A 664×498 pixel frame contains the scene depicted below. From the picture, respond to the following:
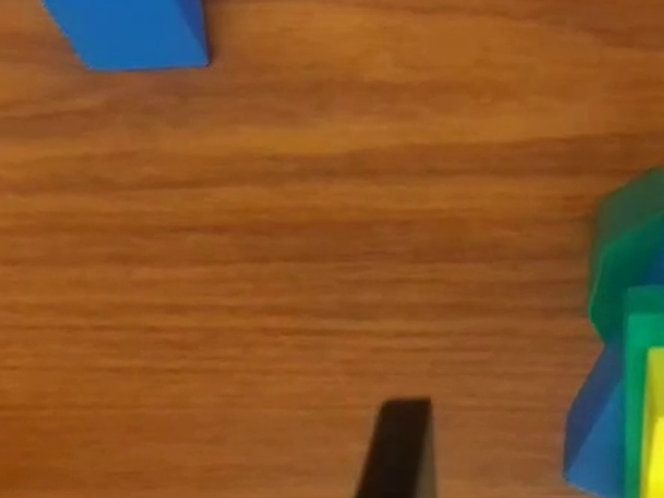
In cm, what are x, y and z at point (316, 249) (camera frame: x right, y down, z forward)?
(-0.3, 0.0, 28.8)

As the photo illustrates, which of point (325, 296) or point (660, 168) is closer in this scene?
point (660, 168)

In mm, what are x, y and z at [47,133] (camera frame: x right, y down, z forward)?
(-69, -28, 297)

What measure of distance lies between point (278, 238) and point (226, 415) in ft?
0.177

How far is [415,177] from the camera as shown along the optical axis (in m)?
0.276

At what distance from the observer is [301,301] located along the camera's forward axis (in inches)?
11.57

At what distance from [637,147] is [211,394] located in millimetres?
133

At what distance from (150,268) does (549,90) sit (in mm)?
115

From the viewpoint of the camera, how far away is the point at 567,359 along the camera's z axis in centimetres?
28.0

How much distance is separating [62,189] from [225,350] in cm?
5.8

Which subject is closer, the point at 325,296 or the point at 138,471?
the point at 325,296

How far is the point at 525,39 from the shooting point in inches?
10.19

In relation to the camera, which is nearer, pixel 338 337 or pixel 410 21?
pixel 410 21

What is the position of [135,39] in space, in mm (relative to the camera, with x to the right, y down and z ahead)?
(-44, -48, 271)

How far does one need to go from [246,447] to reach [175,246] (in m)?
0.059

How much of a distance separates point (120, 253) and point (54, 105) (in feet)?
0.131

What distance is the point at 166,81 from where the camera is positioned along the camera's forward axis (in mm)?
285

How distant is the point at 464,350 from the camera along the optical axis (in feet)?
0.940

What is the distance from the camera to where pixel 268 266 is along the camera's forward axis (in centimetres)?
29.3

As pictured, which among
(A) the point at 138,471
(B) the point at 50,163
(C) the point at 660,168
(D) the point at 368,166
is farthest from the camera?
(A) the point at 138,471

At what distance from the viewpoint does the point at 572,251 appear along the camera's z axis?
0.890 feet

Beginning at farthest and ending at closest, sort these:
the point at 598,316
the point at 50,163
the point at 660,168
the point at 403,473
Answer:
the point at 50,163
the point at 660,168
the point at 598,316
the point at 403,473

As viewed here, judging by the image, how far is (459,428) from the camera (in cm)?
29.4
